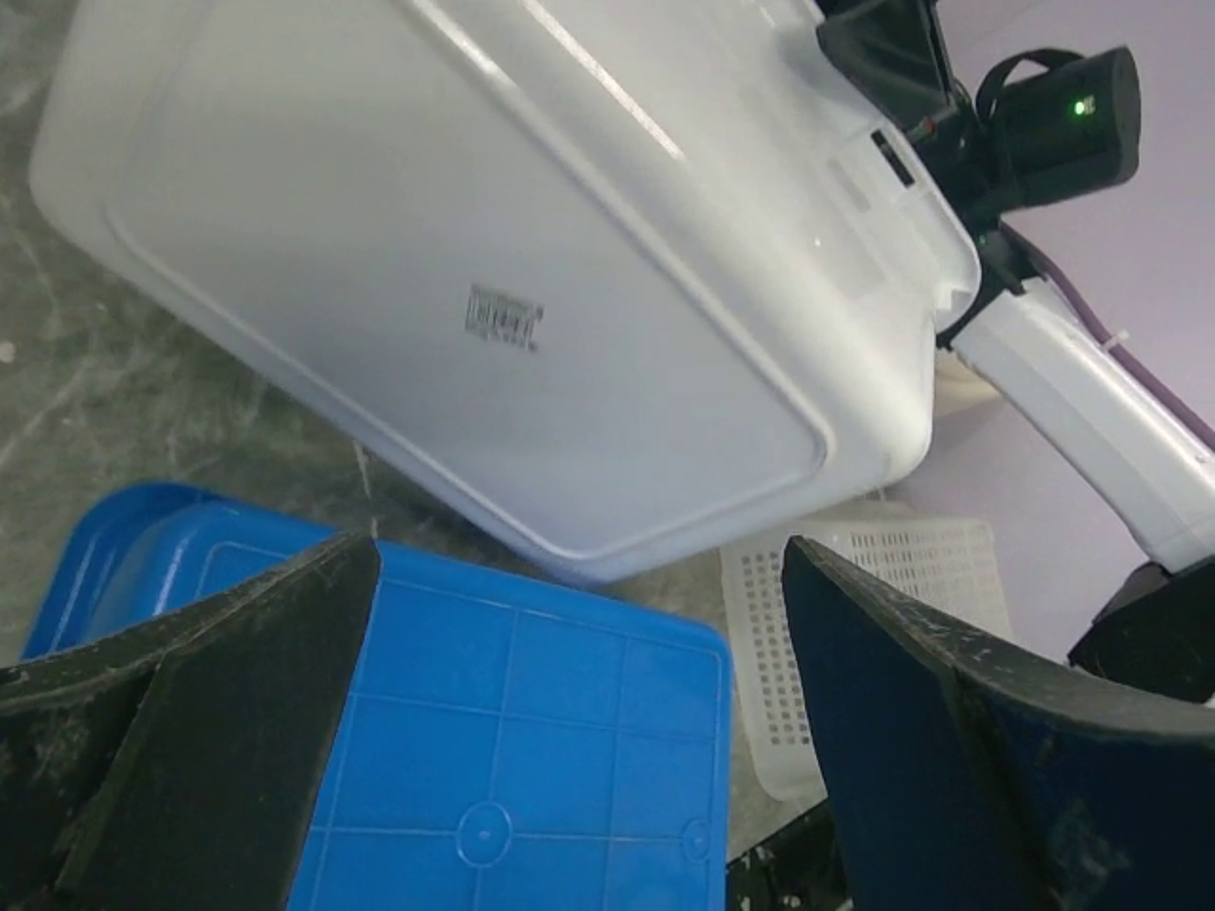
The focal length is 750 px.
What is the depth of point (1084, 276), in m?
0.73
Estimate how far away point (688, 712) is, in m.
0.44
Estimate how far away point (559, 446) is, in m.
0.38
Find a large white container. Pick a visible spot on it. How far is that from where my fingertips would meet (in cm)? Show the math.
Where the fingertips would meet: pixel (611, 554), depth ~ 14.9 cm
Large white container: pixel (597, 257), depth ~ 29.1 cm
Ahead = object depth - fingertip depth = 29.1 - 14.9 = 14.2 cm
Right of the fingertips ~ -0.5 cm
Down from the fingertips ~ -9.8 cm
Distance = sqrt(ahead**2 + right**2 + down**2) = sqrt(14.2**2 + (-0.5)**2 + (-9.8)**2) = 17.3 cm
